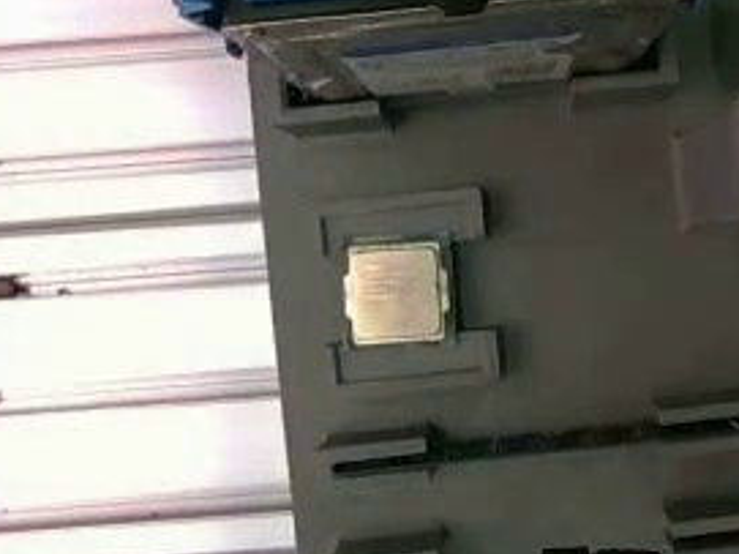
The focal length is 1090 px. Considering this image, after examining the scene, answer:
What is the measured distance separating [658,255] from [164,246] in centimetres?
17.0

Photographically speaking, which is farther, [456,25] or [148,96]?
[148,96]

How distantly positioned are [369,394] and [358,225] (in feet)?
0.183

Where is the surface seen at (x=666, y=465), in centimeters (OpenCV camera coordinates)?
(10.1, 6.4, 36.2)

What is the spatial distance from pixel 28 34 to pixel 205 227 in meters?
0.092

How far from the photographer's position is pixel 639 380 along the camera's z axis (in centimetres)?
36.2

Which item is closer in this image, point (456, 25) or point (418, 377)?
point (456, 25)

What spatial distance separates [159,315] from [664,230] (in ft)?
0.578

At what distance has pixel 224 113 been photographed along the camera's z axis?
383mm

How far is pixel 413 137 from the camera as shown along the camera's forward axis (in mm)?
367

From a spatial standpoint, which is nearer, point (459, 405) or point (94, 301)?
point (459, 405)

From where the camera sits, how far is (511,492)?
0.369 meters

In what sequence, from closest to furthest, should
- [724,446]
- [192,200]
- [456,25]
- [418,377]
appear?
[456,25] < [724,446] < [418,377] < [192,200]

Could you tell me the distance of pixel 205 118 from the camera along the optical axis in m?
0.385

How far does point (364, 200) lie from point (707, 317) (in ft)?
0.403

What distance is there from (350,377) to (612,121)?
12.3 centimetres

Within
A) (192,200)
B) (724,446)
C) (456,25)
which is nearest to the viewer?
(456,25)

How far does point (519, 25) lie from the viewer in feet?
0.782

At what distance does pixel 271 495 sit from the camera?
388 millimetres

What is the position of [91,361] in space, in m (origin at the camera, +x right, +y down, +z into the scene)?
(-0.094, 0.028, 0.394)

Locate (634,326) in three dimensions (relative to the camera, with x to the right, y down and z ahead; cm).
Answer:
(9.0, 1.7, 36.2)

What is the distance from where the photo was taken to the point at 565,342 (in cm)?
36.4

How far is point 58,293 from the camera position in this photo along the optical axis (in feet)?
1.298
